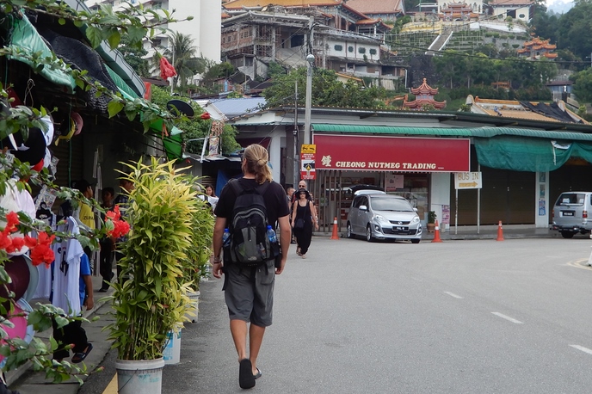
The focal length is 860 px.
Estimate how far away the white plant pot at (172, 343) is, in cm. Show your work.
Edge pixels: (173, 328), (171, 364)
Real size ~ 32.5 cm
Size in pixels = sqrt((173 - 171)**2 + (364 - 328)**2) = 36 px
Distance from the camera = focal length * real size / size in pixels = 860 * 32.5 / 36 = 776.4 cm
